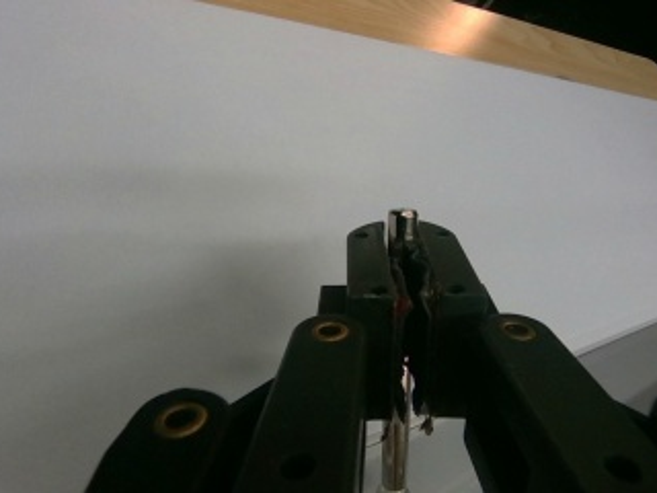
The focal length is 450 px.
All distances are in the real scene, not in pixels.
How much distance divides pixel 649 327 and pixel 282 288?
7.24 inches

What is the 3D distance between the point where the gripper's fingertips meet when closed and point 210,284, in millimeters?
50

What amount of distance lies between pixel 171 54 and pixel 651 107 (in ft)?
1.249

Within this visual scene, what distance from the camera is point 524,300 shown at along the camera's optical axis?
0.568 ft

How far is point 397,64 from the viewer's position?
0.702 ft

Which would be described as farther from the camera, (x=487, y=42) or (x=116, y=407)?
(x=487, y=42)

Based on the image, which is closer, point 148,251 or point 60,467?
point 60,467

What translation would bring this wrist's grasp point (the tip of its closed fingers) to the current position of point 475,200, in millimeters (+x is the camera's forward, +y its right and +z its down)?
(77, 47, -28)

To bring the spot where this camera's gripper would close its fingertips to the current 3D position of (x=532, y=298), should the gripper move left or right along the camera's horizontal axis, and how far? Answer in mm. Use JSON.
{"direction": "right", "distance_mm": 66}

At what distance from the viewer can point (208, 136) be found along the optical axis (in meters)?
0.146

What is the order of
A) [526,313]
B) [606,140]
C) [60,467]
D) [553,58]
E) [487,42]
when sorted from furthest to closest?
[553,58]
[487,42]
[606,140]
[526,313]
[60,467]

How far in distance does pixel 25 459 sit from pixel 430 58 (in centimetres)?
22.9

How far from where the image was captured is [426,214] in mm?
173

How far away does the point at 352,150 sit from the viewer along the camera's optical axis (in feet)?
0.564

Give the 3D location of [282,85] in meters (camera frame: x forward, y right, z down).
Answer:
(0.173, -0.018, -0.062)

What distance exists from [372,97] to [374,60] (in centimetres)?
2.6

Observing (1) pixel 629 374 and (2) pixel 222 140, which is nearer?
(2) pixel 222 140

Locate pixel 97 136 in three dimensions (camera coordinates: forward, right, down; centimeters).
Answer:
(13.0, -6.5, -3.1)

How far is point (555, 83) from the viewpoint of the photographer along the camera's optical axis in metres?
0.288

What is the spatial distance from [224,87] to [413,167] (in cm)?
7.9

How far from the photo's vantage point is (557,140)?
25.0 cm

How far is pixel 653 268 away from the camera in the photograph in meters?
0.231

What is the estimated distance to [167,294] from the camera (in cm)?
11.7

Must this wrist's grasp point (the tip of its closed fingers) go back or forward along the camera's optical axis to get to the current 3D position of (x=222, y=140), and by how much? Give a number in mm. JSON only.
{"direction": "forward", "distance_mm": 35}

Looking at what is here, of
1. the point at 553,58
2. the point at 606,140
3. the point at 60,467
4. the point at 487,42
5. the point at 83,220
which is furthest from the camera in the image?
the point at 553,58

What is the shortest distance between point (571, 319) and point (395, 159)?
10.0 cm

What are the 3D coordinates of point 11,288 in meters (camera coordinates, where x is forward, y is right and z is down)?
(0.103, -0.071, 0.009)
